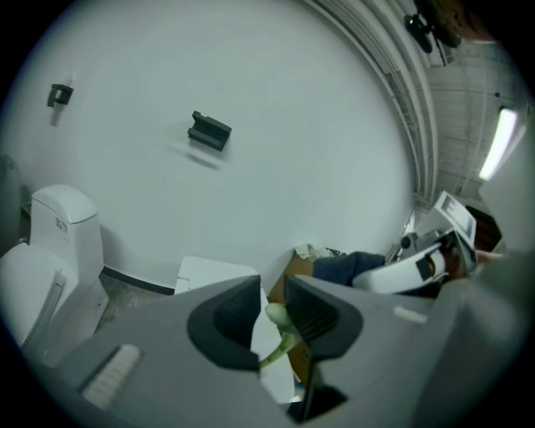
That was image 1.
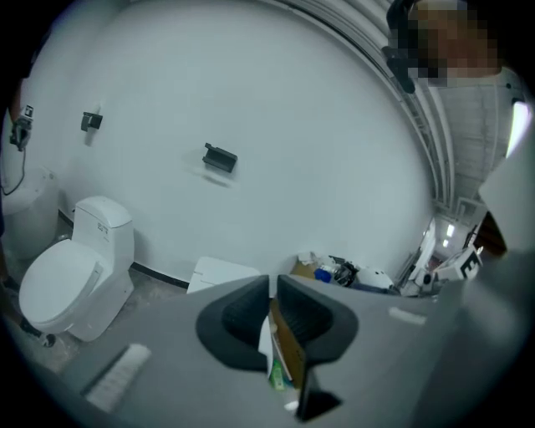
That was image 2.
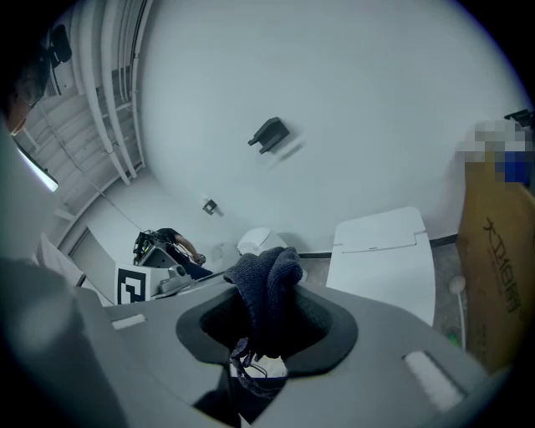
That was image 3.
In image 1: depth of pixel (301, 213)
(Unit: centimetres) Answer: The depth is 83.9 centimeters.
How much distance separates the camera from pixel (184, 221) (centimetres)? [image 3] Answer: About 203.6 centimeters from the camera.
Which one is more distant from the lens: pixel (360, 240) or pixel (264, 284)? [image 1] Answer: I think pixel (360, 240).
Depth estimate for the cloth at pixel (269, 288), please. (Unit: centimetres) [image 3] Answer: Close to 8.2 centimeters.
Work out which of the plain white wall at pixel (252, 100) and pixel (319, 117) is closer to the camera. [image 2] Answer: The closer one is the plain white wall at pixel (252, 100).
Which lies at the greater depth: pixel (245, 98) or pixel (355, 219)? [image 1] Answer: I think pixel (355, 219).
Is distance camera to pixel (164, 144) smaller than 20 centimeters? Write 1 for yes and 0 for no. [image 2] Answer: 0
